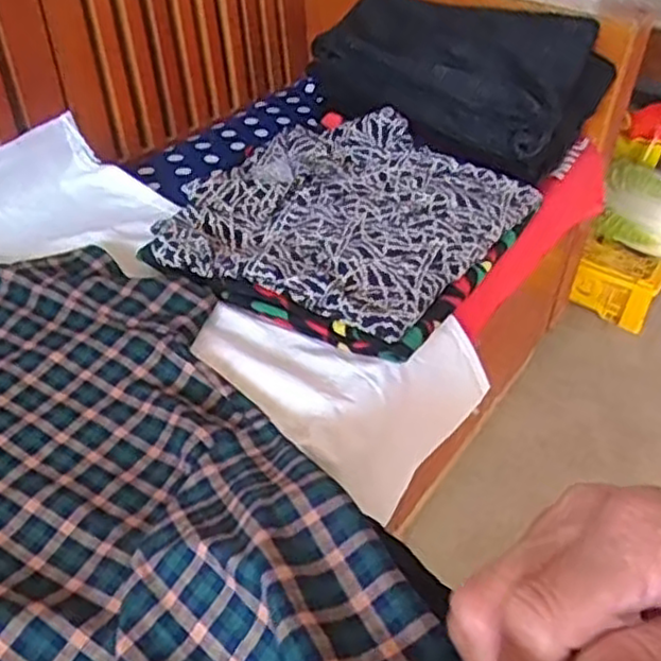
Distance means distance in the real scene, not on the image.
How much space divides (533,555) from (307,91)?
1023mm

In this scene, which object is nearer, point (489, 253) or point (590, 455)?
point (489, 253)

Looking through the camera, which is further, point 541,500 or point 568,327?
point 568,327

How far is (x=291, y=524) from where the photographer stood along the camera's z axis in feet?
1.48

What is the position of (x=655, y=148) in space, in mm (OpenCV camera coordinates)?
(659, -371, 1534)

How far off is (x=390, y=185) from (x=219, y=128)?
34.1 cm

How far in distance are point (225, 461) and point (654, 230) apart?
1.05m

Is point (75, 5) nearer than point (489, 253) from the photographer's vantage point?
No

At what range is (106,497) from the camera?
1.777 feet

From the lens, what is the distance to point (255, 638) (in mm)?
421

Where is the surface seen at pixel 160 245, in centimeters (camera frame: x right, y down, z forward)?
(-17.1, -8.5, 75.4)

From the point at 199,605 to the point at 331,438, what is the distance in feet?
0.62

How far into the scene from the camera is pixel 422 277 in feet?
2.31

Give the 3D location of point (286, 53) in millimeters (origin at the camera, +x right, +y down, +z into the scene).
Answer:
(-68, -435, 1173)

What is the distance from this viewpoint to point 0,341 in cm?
66.9

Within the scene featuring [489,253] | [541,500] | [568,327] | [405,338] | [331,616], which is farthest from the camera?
[568,327]

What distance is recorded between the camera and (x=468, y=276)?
29.30 inches

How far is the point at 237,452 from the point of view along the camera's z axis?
22.02 inches

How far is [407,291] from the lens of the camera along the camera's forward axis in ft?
2.26

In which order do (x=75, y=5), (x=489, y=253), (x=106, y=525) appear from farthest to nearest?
(x=75, y=5) > (x=489, y=253) > (x=106, y=525)

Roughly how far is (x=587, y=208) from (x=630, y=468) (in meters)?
0.38

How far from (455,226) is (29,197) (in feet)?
1.57

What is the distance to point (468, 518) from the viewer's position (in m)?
1.03
